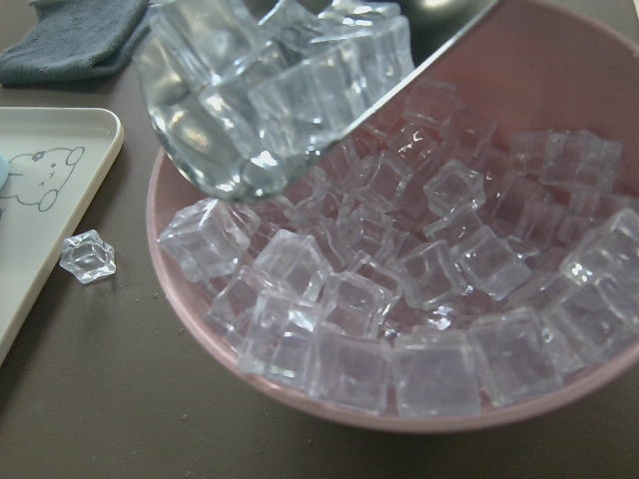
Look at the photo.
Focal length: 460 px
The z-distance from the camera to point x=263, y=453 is twenty-two centimetres.
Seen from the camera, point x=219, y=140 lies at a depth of thirteen centimetres.
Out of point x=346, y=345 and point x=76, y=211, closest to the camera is point x=346, y=345.
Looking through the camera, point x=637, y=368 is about twenty-one centimetres away.
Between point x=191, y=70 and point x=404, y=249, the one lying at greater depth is point x=404, y=249.
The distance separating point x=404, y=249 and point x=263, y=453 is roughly eleven centimetres.
